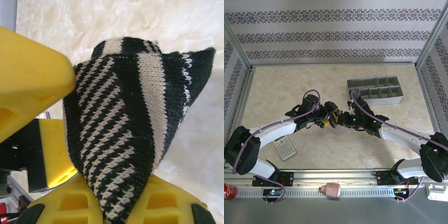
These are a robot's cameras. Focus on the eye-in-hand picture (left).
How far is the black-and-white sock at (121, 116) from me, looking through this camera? That's 7.0 cm.
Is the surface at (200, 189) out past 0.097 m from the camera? yes
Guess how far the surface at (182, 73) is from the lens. That's 7.6 cm.
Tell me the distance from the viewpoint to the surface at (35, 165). Somewhere near 14.5 cm.
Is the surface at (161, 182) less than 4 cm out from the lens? no
